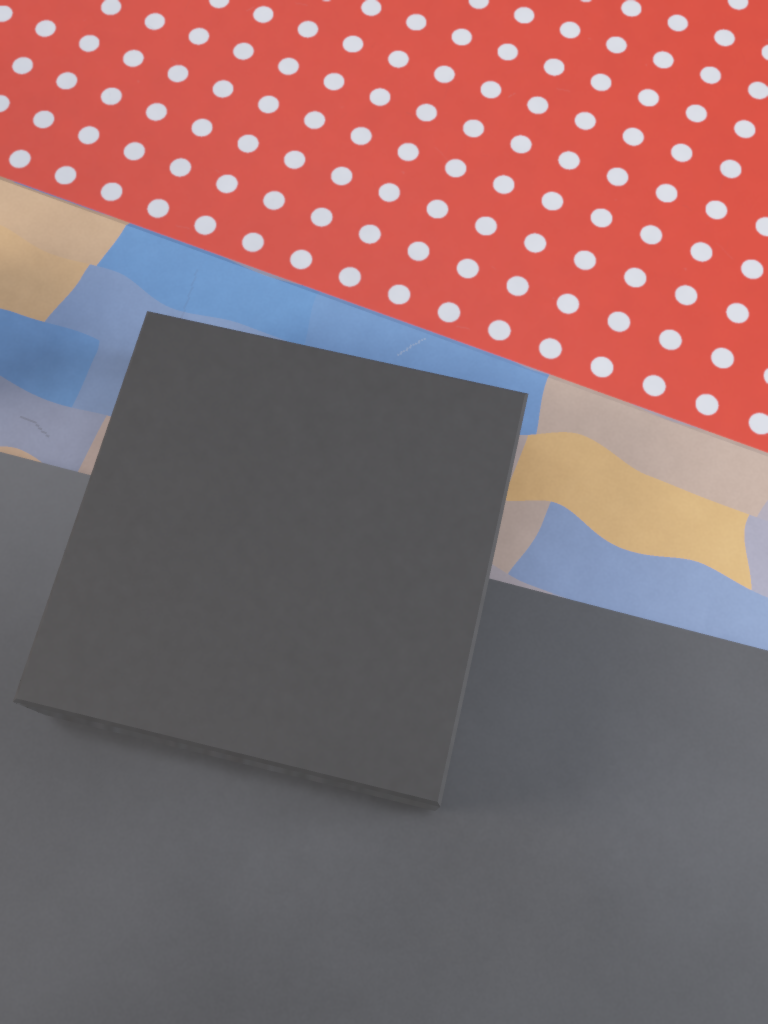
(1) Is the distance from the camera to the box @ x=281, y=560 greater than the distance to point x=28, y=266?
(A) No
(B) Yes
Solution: A
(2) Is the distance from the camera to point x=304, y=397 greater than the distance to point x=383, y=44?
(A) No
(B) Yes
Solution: A
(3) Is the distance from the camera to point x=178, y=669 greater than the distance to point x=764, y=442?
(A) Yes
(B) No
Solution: B
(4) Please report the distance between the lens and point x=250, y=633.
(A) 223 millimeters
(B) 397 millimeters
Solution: A
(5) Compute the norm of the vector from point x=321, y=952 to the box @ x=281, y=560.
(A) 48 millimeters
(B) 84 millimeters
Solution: B
